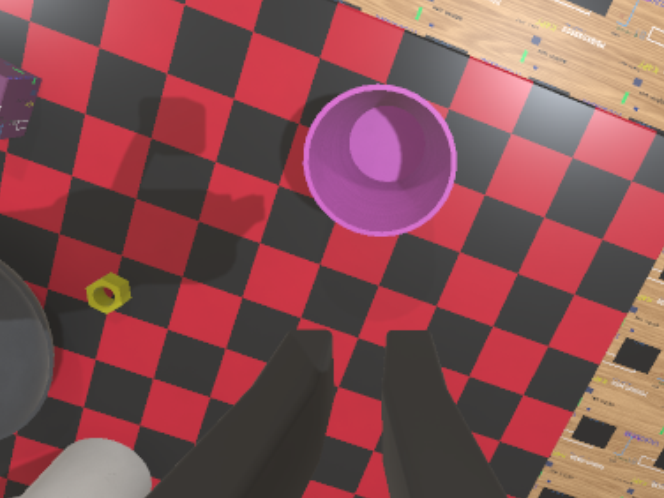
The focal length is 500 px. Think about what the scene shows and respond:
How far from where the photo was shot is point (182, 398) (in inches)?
18.26

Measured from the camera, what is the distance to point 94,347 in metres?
0.459

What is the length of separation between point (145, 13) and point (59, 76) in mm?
80

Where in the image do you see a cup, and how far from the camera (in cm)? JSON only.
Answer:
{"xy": [380, 159], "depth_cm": 36.4}

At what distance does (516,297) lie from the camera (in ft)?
1.268

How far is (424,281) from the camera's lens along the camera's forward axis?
1.294 ft

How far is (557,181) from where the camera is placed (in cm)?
35.1

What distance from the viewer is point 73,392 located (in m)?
0.478

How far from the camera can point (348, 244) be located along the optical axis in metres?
0.394

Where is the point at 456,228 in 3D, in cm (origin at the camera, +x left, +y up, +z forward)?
(-9.7, 1.6, 37.6)

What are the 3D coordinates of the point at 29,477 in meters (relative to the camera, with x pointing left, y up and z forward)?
(0.261, -0.200, 0.515)

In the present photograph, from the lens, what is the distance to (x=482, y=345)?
0.405 meters

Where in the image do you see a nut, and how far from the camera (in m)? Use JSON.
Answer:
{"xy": [103, 299], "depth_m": 0.436}
